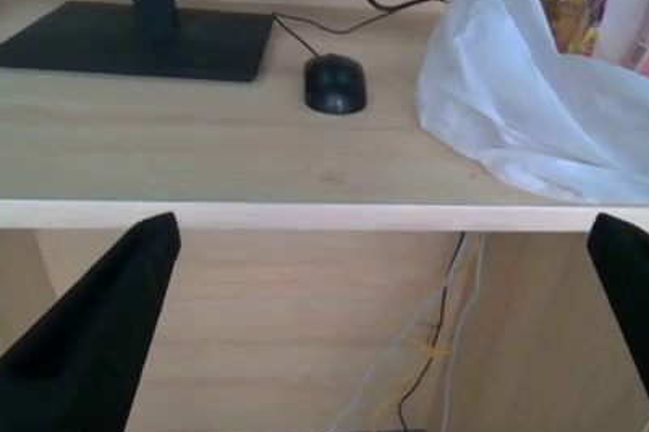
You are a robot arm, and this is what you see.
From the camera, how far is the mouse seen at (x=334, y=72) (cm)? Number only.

43

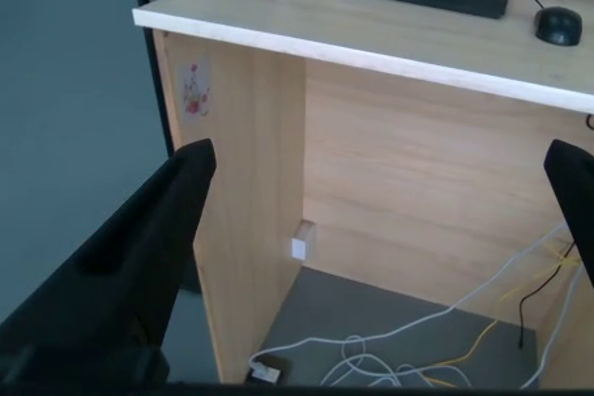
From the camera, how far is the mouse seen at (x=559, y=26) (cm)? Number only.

51

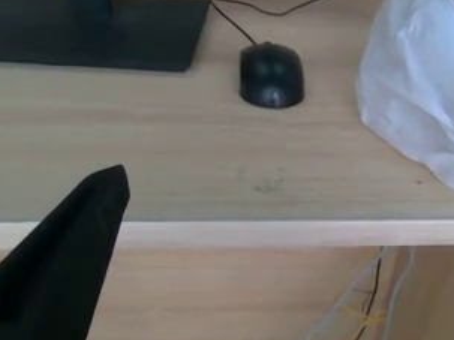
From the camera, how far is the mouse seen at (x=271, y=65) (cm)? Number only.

38

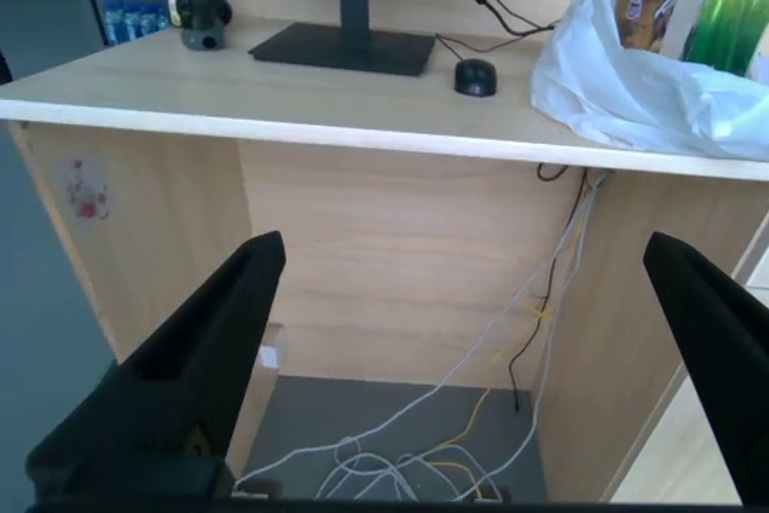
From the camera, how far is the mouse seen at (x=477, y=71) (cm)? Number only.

55

